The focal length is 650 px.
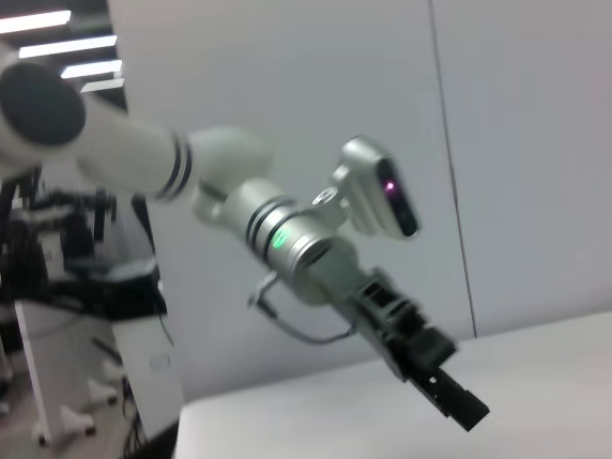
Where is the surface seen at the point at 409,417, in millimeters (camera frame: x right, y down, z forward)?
(100, 183, 631)

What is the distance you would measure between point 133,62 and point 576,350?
62.0cm

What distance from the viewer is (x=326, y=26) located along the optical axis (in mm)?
814

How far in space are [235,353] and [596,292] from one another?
1.618 feet

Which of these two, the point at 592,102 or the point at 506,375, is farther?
the point at 592,102

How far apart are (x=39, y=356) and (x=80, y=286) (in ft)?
5.140

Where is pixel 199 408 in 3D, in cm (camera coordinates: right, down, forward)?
(-12.5, 21.1, 77.1)

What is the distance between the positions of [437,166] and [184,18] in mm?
366

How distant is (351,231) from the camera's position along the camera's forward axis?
84.3 centimetres

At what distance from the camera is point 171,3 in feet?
2.608

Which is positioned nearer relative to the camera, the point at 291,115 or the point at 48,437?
the point at 291,115

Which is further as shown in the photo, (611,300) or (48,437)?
(48,437)

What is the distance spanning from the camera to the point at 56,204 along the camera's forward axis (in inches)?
79.32

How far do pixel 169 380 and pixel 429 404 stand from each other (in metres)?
1.132

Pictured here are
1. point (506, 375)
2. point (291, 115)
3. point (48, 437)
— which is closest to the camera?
point (506, 375)

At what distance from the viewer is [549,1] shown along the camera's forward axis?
836 millimetres

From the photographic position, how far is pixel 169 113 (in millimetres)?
807

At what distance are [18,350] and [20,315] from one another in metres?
1.811

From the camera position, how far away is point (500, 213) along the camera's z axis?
0.860 m

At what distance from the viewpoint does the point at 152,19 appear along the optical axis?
794 millimetres

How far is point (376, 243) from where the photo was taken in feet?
2.781

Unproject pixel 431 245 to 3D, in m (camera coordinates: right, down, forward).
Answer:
(0.167, 0.021, 0.856)

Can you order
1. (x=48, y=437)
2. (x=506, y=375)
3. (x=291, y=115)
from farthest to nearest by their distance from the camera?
(x=48, y=437)
(x=291, y=115)
(x=506, y=375)
